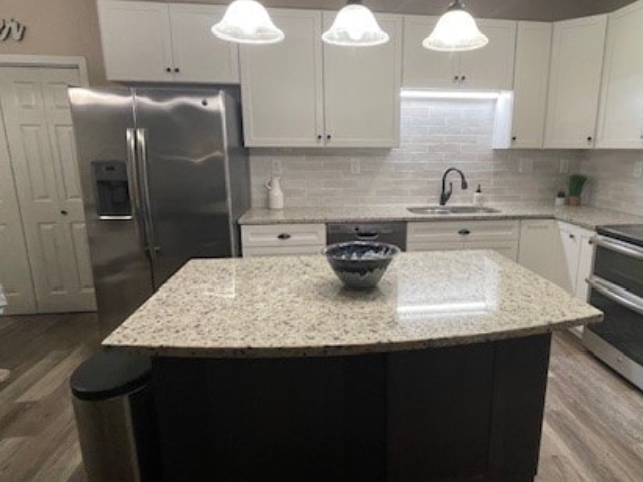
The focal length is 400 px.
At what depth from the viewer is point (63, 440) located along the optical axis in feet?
7.18

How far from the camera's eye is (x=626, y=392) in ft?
7.07

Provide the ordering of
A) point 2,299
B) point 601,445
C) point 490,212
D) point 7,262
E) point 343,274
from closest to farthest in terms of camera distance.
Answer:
1. point 343,274
2. point 601,445
3. point 2,299
4. point 490,212
5. point 7,262

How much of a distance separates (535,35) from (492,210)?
4.72 feet

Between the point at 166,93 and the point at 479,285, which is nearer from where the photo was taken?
the point at 479,285

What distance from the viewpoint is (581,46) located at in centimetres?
273

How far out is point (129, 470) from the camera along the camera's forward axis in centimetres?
155

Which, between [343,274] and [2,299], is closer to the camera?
[343,274]

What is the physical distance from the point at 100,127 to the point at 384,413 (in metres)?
2.49

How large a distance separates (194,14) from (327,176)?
151cm

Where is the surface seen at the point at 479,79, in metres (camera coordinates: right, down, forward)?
(1.28, -1.30, 2.96)

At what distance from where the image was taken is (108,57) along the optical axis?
301 cm

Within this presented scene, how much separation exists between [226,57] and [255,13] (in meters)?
1.67

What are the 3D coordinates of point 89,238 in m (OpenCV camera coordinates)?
(-1.53, -0.03, 2.95)

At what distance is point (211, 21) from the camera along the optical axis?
2.93m

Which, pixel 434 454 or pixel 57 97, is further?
pixel 57 97

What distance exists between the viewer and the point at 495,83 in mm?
2969

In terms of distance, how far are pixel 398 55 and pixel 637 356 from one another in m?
2.59

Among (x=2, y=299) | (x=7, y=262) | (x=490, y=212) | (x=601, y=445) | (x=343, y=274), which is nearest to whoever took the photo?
(x=343, y=274)

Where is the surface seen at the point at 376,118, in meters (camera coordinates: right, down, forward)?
(0.46, -0.98, 3.05)

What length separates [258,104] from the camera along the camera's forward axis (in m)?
3.04

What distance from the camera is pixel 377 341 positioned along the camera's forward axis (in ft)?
3.49

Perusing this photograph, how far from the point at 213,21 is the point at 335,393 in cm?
275
